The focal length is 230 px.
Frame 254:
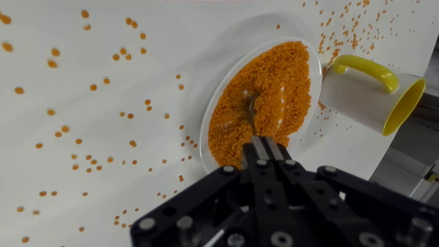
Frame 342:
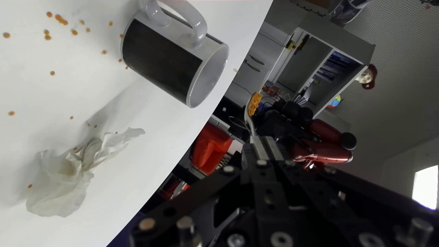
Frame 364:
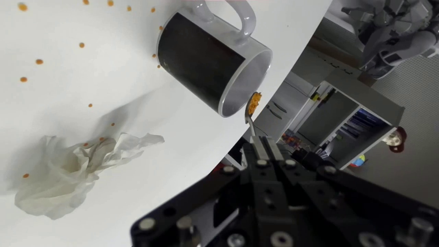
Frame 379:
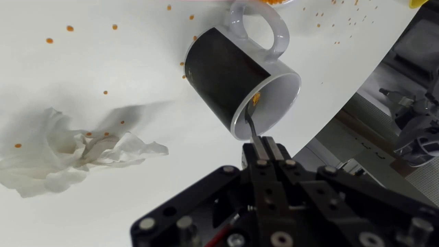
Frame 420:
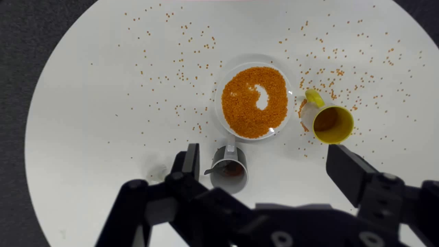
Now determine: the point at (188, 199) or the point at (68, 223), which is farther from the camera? The point at (68, 223)
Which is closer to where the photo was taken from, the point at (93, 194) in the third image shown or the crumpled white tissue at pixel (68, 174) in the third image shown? The crumpled white tissue at pixel (68, 174) in the third image shown
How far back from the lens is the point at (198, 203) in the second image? 3.7in
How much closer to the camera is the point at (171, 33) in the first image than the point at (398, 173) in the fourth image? 77.7in
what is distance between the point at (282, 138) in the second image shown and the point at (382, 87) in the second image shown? 61.2in
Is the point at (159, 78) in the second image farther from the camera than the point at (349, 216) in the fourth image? Yes
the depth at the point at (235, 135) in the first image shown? 10.6in
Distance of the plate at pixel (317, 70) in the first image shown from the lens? 11.3in
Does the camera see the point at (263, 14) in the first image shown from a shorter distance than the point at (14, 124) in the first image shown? No
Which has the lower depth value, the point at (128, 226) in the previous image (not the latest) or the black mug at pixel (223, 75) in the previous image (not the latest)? The black mug at pixel (223, 75) in the previous image (not the latest)
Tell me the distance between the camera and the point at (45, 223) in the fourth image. 12.7in
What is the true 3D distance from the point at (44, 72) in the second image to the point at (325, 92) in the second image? 115.7in
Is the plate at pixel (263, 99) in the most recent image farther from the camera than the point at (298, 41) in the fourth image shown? Yes
